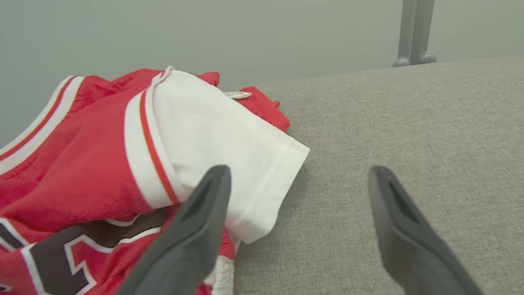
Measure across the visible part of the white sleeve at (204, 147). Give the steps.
Real size ≈ 8.7 cm
Opposite edges: (154, 115), (283, 199)
Size in pixels = sqrt((283 - 154)^2 + (199 - 115)^2) = 154 px
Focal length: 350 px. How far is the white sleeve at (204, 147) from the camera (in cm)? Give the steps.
Depth = focal length * real size / size in pixels = 350 * 8.7 / 154 = 19.8 cm
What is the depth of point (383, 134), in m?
0.286
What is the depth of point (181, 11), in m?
0.595
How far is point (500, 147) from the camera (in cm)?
25.9
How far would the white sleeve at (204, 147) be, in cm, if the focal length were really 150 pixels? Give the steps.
Depth = focal length * real size / size in pixels = 150 * 8.7 / 154 = 8.5 cm
